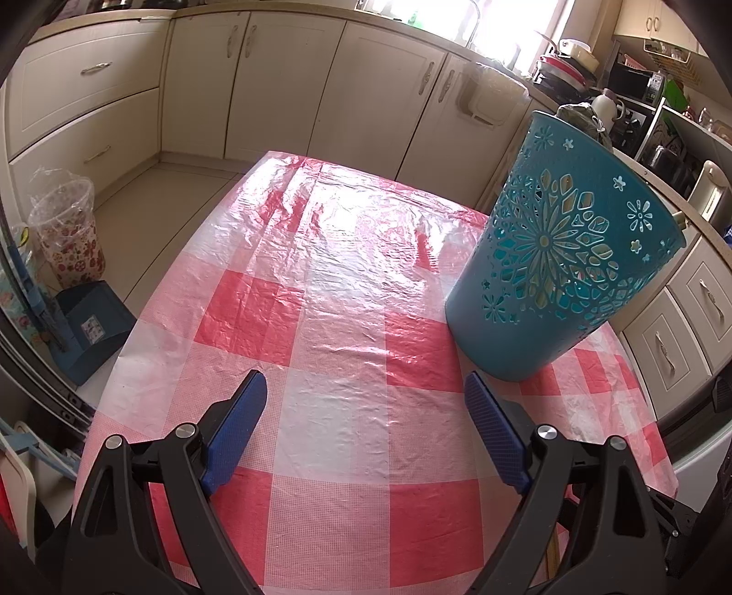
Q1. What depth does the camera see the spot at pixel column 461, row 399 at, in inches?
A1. 6.3 in or so.

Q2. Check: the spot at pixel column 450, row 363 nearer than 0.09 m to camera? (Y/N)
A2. N.

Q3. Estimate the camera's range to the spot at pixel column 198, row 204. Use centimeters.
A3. Approximately 86.4 cm.

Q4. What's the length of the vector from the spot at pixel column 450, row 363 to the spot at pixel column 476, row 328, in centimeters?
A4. Around 2.9 cm, point to point.

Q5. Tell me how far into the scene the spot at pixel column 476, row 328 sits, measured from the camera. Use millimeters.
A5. 174 mm from the camera.

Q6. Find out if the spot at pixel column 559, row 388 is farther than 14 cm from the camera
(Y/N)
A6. Y.

